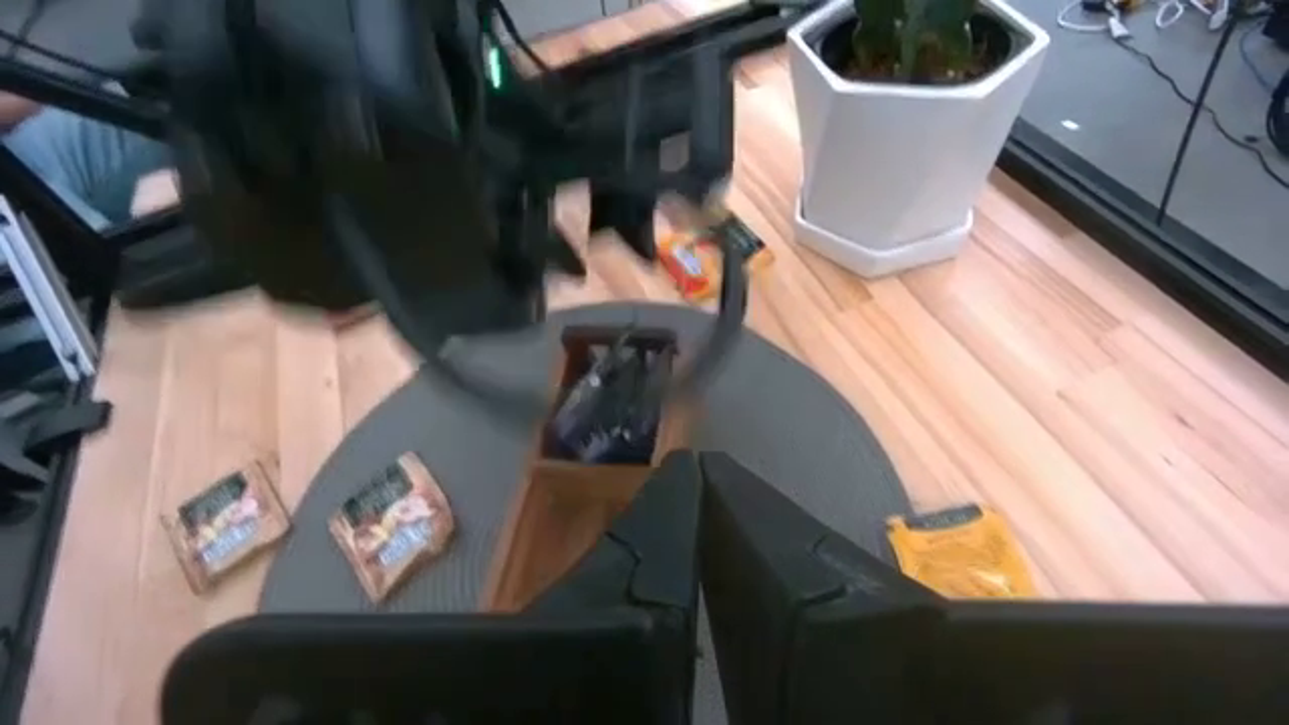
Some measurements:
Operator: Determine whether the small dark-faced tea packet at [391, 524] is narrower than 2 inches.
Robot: Nope.
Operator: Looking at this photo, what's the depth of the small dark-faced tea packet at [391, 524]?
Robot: 0.386 metres.
